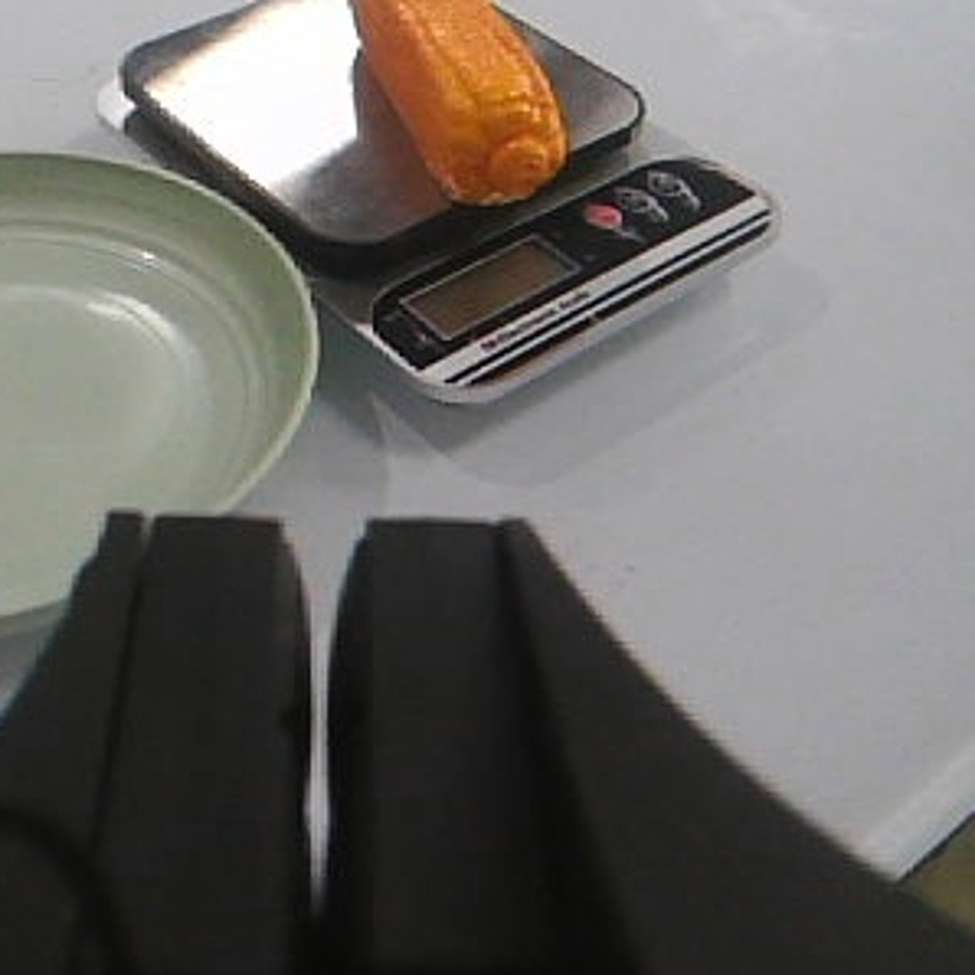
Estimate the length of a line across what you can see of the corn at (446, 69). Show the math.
Actual size ≈ 4.3 cm
Edges: (392, 100), (515, 31)
Size in the image = √((515 - 392)² + (100 - 31)²) = 141 px
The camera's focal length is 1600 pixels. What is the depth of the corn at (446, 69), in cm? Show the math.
Depth = focal length · actual size / size in the image = 1600 · 4.3 / 141 = 48.8 cm
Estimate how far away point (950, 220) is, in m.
0.542
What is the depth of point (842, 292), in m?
0.513
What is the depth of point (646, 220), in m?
0.503
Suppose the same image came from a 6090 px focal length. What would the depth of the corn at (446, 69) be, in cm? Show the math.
Depth = focal length · actual size / size in the image = 6090 · 4.3 / 141 = 185.7 cm
